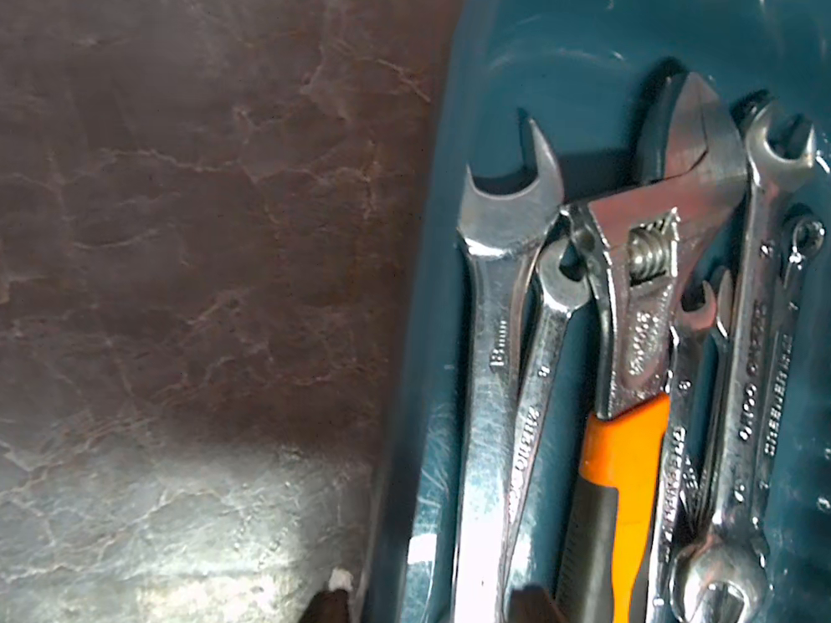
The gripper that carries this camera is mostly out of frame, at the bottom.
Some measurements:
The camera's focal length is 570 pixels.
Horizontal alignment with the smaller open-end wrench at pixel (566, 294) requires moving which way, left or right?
It's right for the smaller open-end wrench at pixel (566, 294).
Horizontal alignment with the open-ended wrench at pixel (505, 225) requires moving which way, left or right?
It's right for the open-ended wrench at pixel (505, 225).
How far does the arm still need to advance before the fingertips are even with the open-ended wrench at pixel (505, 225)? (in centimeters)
About 7.6 centimeters.
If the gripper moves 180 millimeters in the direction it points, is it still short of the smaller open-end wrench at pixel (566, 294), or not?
no
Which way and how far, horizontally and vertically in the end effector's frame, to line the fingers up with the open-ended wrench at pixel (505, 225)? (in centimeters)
The sideways and vertical offset from the gripper's axis to the open-ended wrench at pixel (505, 225) is 2.0 centimeters to the right and 3.7 centimeters up.
